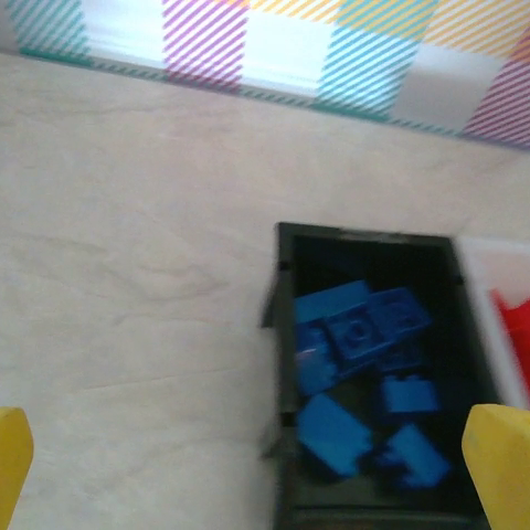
Q1. How much approach distance remains between the fingertips and the black bin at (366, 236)?
A1. Approximately 18.8 centimeters.

Q2. In this wrist-cam shot, is the black bin on the left or the right side of the fingers?
A2. Right.

